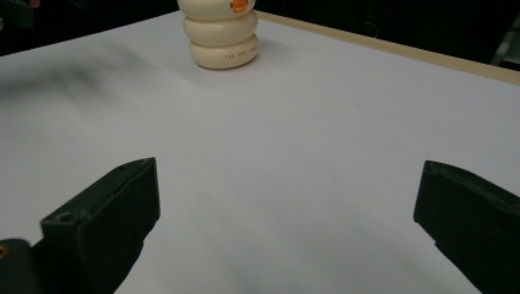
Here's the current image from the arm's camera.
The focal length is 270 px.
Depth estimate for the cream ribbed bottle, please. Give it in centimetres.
34.5 centimetres
